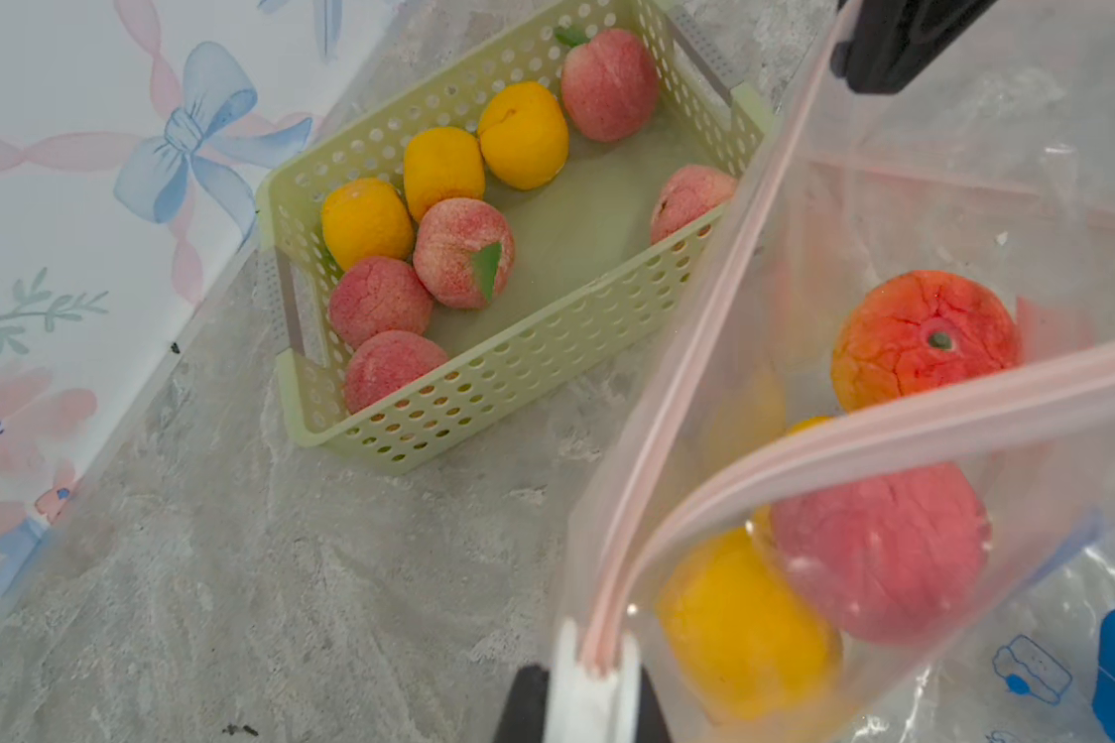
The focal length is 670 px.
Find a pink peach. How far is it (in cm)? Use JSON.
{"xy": [400, 357], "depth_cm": 37.7}
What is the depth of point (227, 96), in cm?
55.1
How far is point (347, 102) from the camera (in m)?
0.621
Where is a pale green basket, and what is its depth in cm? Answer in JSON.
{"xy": [578, 216], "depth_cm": 46.1}
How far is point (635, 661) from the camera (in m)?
0.082
